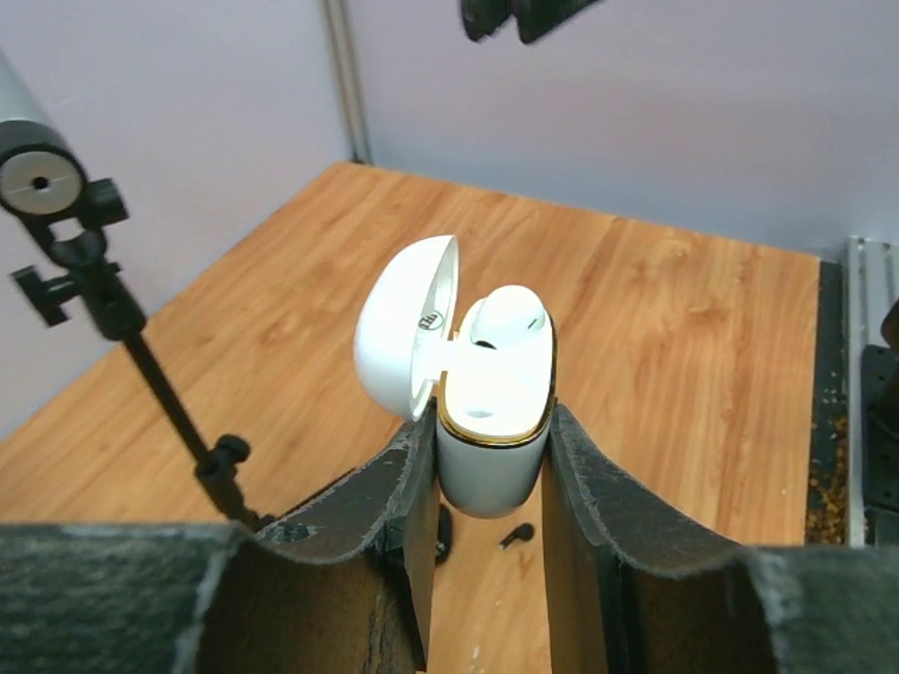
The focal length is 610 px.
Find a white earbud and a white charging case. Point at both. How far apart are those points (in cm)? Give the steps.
White earbud: at (512, 319), depth ≈ 13.4 cm
White charging case: at (495, 382), depth ≈ 12.1 cm
Difference in the image plane ≈ 1.4 cm
Depth difference = 13.4 - 12.1 = 1.3 cm
Straight-line distance = √(difference in the image plane² + depth difference²) = √(1.4² + 1.3²) = 1.9 cm
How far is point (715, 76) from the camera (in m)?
0.714
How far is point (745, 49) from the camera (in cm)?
68.4
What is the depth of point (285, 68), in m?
0.795
